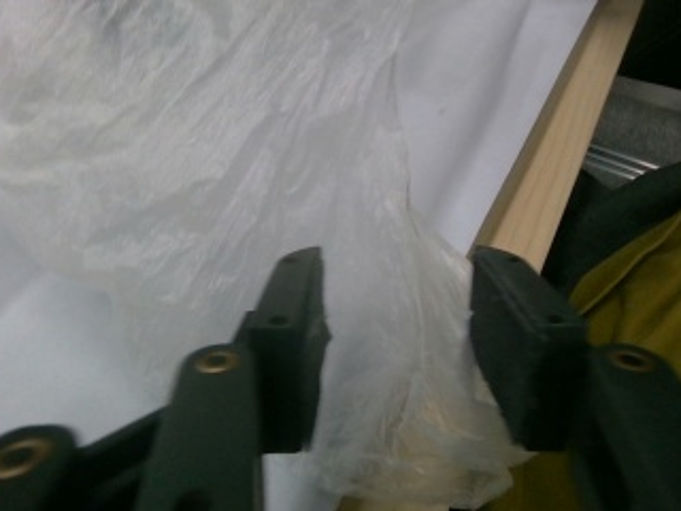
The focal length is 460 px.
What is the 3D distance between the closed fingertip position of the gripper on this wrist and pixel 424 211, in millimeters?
61

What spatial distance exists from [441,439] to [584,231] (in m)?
0.21

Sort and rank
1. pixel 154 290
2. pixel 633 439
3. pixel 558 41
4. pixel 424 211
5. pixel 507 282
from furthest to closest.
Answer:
1. pixel 558 41
2. pixel 424 211
3. pixel 154 290
4. pixel 507 282
5. pixel 633 439

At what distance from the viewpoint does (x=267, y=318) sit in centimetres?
7.3

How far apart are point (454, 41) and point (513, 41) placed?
3.2 cm

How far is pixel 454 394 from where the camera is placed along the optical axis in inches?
3.93

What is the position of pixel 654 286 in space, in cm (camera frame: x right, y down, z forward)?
(14.7, 1.4, 21.0)

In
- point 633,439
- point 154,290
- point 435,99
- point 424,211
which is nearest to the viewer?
point 633,439

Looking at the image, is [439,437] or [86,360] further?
[86,360]

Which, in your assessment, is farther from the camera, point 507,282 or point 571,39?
point 571,39

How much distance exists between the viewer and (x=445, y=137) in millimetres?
192

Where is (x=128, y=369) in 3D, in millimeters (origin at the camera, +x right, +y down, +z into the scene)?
(-53, 28, 117)

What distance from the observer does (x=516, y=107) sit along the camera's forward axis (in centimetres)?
20.5

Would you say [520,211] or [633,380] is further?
[520,211]

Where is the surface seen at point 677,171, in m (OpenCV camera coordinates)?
(0.201, -0.050, 0.267)

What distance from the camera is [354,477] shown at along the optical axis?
9.8 cm

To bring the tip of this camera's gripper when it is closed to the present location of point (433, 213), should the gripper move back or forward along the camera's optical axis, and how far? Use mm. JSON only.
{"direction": "forward", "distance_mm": 53}

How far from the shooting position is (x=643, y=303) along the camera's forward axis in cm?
20.3

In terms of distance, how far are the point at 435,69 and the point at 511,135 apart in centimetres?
5.4

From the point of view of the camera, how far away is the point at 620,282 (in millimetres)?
223

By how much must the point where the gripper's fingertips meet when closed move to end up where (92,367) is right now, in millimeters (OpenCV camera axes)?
(-82, 24, 16)

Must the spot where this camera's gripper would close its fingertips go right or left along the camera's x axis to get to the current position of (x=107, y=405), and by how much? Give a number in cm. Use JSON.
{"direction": "left", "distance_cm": 7.4}

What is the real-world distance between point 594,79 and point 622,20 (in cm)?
7.1

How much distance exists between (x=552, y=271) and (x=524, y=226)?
0.08 m

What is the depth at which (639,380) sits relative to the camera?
0.06m

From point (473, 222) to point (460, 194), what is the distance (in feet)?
0.04

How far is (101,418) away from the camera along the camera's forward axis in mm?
121
